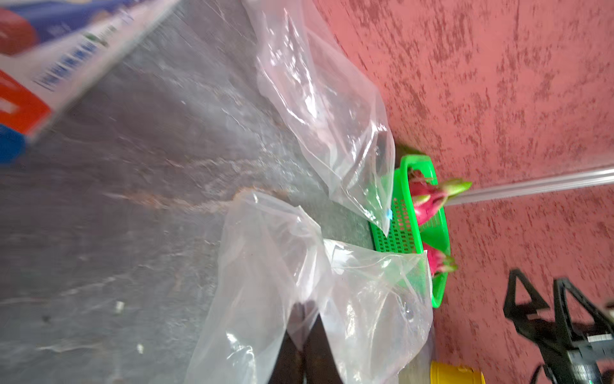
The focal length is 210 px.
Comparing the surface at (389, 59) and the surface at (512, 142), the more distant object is the surface at (512, 142).
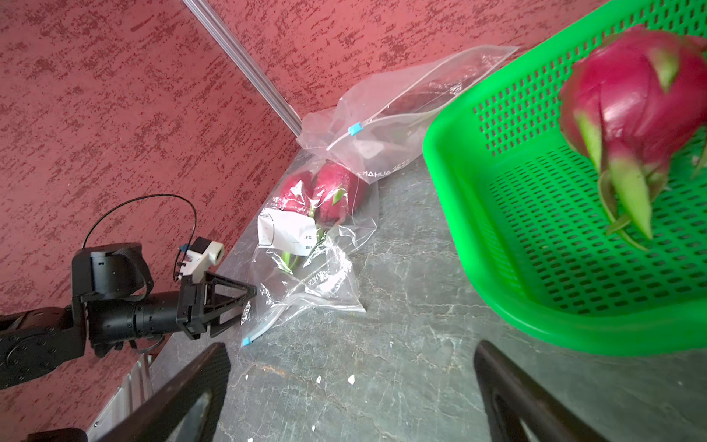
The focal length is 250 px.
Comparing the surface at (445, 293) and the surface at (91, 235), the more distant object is the surface at (91, 235).
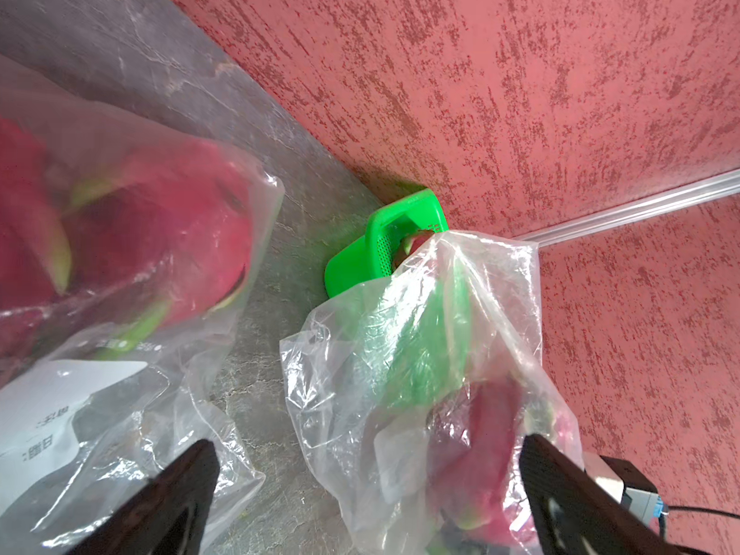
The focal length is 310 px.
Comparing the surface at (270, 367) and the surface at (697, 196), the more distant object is the surface at (697, 196).
